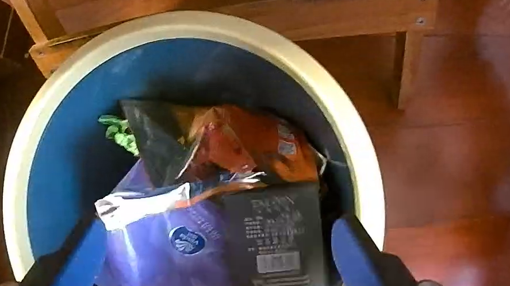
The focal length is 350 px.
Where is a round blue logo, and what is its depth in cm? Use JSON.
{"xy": [190, 242], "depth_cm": 25.9}
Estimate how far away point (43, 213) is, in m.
0.254
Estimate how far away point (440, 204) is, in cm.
39.8
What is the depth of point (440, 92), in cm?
42.9
